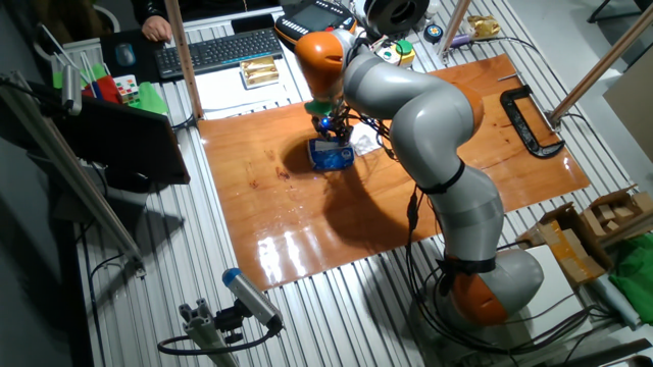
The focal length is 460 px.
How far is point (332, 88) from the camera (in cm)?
122.7
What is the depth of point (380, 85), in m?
1.01
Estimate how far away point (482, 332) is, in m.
0.96
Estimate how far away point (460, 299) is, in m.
0.96
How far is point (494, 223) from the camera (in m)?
0.94
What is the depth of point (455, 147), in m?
0.92
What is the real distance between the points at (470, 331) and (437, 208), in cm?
26.8
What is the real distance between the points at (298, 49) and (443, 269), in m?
0.63
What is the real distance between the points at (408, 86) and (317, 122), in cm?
50.2
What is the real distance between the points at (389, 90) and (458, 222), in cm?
31.9
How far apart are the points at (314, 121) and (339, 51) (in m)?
0.34
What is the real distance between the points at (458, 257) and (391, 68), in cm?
43.1
